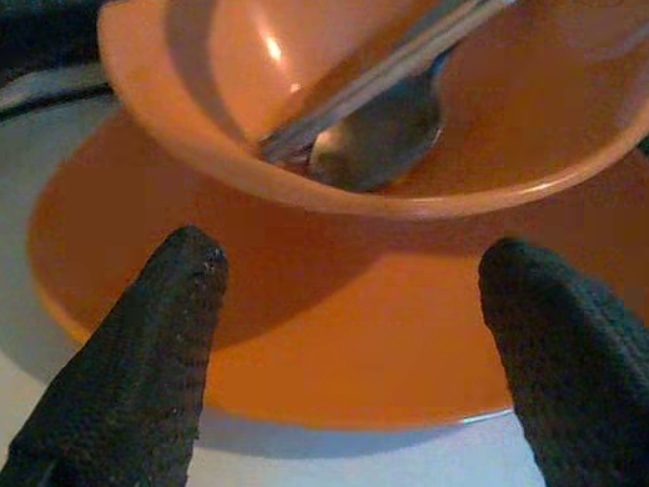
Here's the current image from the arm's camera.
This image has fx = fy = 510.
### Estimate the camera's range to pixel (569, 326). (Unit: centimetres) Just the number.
7.2

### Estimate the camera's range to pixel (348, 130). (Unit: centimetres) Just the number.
19.6

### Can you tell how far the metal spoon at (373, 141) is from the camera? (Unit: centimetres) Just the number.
19.4

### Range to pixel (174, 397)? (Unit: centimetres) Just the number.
7.1

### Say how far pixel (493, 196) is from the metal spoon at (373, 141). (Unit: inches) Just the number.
3.4

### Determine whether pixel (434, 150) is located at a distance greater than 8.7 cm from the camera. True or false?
true

